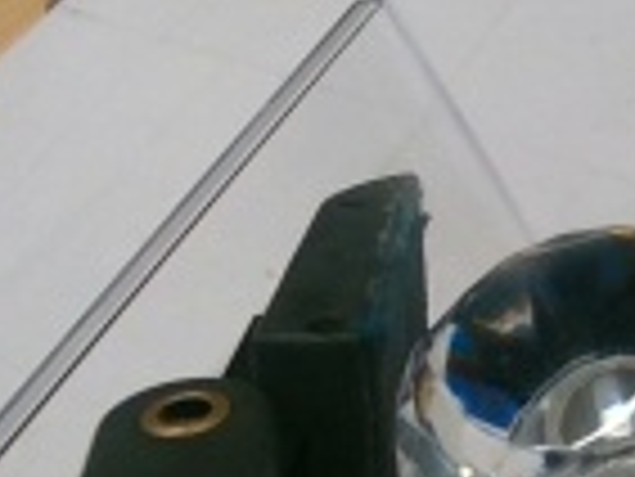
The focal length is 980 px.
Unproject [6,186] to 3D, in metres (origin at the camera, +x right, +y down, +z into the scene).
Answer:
(-0.090, -0.015, 0.323)

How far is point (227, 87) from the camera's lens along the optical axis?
0.329 metres

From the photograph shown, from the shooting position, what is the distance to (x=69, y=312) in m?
0.285

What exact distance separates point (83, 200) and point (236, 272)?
10.2 cm

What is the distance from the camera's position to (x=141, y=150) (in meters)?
0.319

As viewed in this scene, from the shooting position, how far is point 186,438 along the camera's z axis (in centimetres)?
7.7

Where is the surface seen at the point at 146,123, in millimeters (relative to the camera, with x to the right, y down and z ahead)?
(-50, -35, 326)

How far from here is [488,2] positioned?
327mm

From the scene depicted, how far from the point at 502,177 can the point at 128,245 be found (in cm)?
10.7

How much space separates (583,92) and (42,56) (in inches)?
7.19

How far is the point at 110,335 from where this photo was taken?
246mm

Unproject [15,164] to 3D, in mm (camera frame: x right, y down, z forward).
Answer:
(-89, -22, 329)

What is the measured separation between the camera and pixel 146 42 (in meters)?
0.353

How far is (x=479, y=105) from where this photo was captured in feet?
0.973

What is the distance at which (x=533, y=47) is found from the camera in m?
0.308
